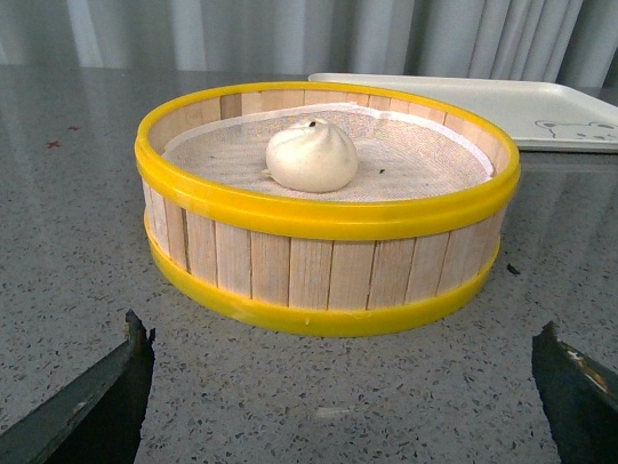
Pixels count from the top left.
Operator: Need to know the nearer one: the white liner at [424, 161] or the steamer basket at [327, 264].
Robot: steamer basket
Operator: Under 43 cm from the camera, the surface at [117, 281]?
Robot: yes
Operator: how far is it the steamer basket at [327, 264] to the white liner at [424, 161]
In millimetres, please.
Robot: 172
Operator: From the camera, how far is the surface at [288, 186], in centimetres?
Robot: 28.4
